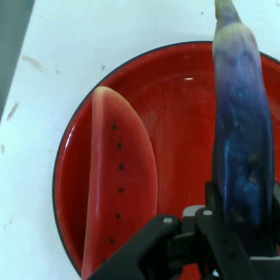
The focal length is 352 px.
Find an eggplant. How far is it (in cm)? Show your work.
Location: (242, 151)
Edge pixels: (216, 128), (272, 126)
Size in the image = sqrt((272 - 216)^2 + (128 - 126)^2) = 56 px
Physical size: about 2.5 cm
Distance from the camera = focal length * physical size / size in the image = 352 * 2.5 / 56 = 15.7 cm
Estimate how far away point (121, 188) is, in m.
0.266
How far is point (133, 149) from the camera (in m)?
0.283
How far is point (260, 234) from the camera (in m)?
0.152
